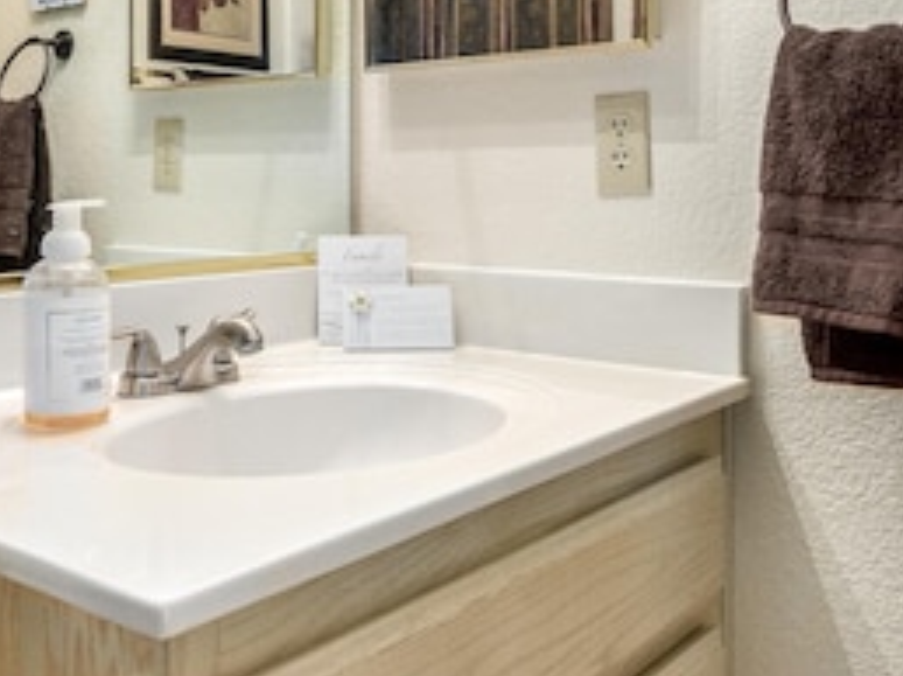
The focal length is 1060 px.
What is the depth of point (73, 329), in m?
0.92
